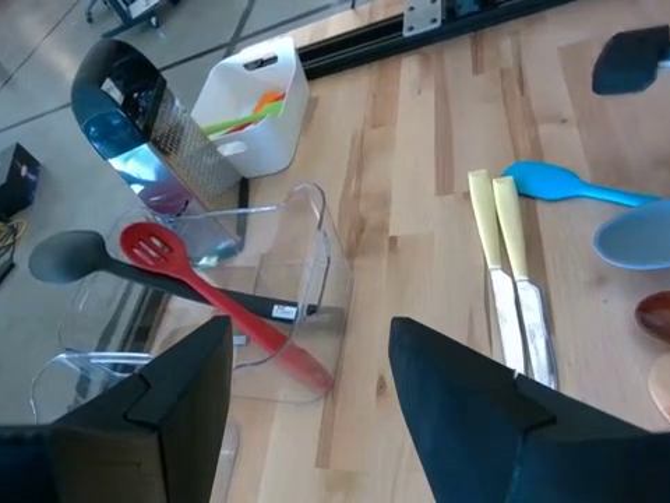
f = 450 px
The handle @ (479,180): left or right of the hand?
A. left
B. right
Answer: B
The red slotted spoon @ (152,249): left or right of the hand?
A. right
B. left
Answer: B
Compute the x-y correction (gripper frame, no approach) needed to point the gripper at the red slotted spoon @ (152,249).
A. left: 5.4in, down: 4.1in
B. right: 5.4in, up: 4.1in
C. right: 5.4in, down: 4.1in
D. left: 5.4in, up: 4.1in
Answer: A
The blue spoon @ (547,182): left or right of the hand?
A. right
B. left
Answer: A
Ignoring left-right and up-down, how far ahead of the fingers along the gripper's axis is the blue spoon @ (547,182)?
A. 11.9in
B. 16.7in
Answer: A
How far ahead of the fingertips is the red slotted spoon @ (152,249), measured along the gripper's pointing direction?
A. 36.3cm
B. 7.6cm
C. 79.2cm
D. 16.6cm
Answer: A
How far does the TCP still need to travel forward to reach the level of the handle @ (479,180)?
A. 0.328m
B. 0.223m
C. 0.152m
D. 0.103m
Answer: A
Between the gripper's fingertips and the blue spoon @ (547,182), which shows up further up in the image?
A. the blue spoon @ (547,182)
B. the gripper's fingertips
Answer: A
